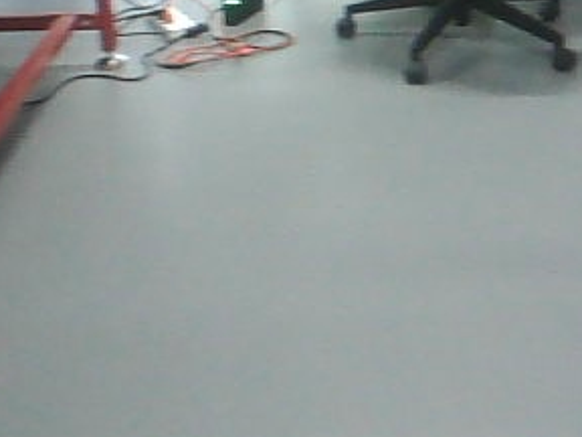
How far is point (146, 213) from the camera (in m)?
1.980
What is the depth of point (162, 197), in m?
2.040
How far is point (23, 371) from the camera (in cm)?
152.5
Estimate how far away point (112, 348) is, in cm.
157.4
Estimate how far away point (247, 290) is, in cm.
172.4
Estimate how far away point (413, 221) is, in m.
1.909
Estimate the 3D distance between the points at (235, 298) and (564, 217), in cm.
65.0
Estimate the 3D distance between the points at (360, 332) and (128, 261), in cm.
45.4
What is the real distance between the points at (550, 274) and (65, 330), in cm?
83.1
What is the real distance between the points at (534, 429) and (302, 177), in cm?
84.3
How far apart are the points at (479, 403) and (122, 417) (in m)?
0.518
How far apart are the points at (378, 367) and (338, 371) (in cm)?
6.2
